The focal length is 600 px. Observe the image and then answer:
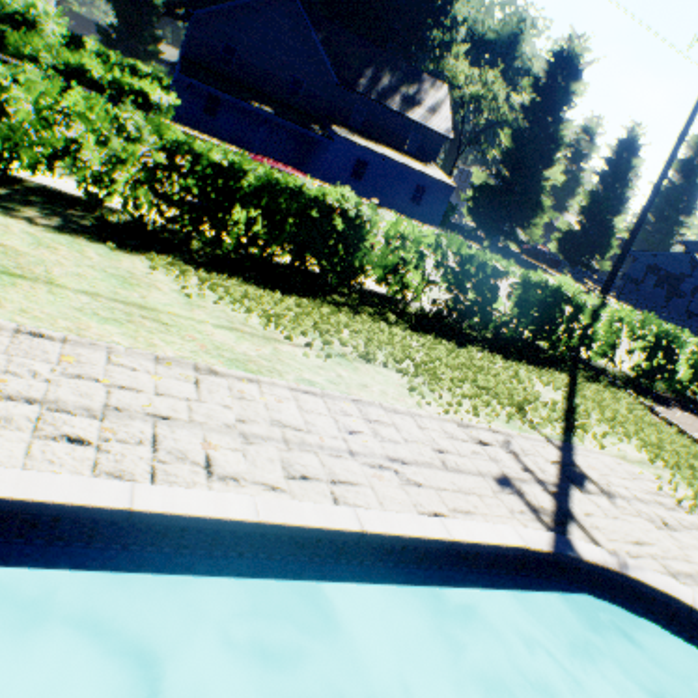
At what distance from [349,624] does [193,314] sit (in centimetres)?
441

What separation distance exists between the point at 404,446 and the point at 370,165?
3921 cm

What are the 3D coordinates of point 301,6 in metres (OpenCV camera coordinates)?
(-3.07, -23.85, 41.94)

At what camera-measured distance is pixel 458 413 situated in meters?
8.09

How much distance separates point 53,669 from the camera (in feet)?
14.6

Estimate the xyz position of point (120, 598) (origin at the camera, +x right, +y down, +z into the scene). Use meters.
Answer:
(-1.52, 1.69, 4.36)

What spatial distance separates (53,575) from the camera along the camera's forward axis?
415 centimetres

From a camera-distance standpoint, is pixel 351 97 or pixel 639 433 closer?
pixel 639 433

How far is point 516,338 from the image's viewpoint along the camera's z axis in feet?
47.7

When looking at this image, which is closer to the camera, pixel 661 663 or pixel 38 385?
pixel 38 385

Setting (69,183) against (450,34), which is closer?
(69,183)

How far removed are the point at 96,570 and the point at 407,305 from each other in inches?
390

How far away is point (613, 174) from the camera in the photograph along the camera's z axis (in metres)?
54.9

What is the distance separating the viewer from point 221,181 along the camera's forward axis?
454 inches

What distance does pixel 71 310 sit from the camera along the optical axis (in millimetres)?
6713

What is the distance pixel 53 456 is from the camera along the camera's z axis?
4.36 metres

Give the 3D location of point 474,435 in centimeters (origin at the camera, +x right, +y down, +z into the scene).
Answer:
(164, 111, 751)

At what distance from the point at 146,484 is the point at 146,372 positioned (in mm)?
1866

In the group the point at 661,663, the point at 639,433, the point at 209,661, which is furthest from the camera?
the point at 639,433

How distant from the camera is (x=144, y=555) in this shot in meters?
4.28

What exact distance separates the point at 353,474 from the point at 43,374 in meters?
2.71

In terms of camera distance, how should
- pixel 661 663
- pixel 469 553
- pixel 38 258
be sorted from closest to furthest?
pixel 469 553 → pixel 661 663 → pixel 38 258

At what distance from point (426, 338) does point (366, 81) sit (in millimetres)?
40860
